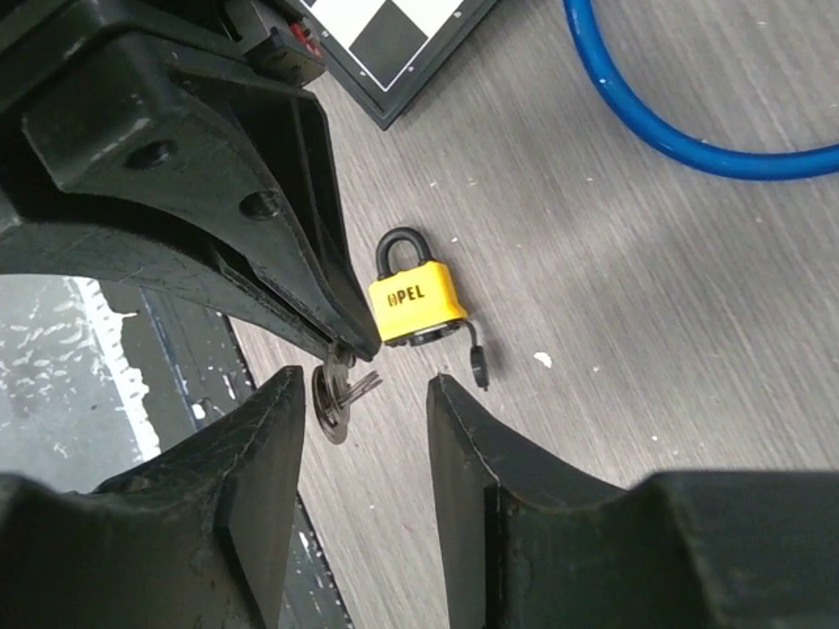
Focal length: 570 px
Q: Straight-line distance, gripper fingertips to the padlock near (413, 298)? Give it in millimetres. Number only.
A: 166
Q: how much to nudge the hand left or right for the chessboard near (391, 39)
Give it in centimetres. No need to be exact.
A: right: 1
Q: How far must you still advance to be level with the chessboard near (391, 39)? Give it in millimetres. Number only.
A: 231
